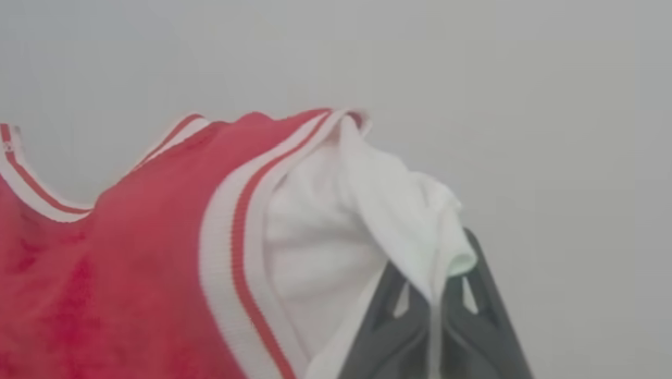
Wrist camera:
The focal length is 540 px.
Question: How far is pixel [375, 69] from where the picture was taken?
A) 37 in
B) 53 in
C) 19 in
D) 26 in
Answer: C) 19 in

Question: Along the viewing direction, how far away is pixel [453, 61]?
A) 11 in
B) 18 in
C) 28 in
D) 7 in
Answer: B) 18 in

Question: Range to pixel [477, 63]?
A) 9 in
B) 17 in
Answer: B) 17 in

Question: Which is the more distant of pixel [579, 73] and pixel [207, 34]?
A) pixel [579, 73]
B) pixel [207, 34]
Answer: B) pixel [207, 34]

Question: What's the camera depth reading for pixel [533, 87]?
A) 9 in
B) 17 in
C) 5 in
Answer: B) 17 in

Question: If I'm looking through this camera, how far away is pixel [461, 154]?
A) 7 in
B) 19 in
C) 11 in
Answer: B) 19 in

